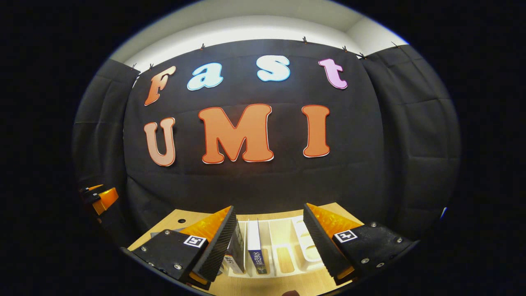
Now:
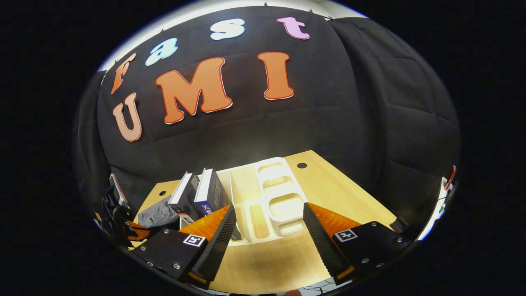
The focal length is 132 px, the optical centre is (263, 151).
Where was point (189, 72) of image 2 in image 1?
[235, 114]
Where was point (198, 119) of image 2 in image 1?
[237, 165]
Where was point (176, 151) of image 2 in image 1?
[207, 190]
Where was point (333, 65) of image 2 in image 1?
[364, 120]
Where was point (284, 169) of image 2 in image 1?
hidden
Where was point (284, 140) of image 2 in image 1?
[314, 194]
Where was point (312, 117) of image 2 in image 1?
[342, 173]
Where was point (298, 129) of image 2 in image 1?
[328, 184]
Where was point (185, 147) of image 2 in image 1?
[217, 188]
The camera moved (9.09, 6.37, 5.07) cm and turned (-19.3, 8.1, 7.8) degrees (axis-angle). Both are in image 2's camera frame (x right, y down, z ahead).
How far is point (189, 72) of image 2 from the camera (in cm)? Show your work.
Same point in image 1: (235, 114)
Lens distortion: too large to triangulate
Depth ≈ 41.6 cm
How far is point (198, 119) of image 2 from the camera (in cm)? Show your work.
Same point in image 1: (237, 165)
Lens distortion: too large to triangulate
Depth ≈ 54.3 cm
